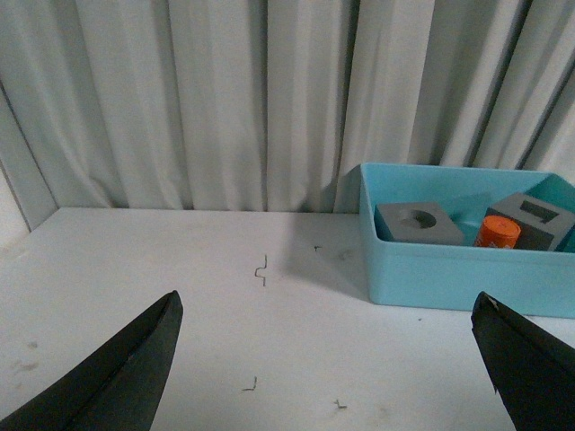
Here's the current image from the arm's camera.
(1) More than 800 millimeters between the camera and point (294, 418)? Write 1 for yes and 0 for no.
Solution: 0
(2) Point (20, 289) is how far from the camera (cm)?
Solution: Roughly 49 centimeters.
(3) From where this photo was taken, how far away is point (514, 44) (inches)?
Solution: Around 20 inches.
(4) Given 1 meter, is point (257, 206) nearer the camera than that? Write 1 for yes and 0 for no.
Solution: 1
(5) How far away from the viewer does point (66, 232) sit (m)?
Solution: It's about 0.60 meters away.
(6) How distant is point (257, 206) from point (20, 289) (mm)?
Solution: The distance is about 376 millimeters.
